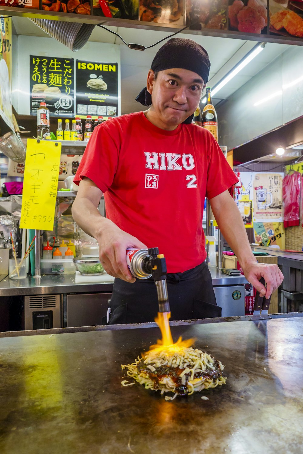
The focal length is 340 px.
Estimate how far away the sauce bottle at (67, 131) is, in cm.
350.8
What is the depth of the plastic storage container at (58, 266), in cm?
305.1
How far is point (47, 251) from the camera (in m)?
3.156
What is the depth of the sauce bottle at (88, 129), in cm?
344.1
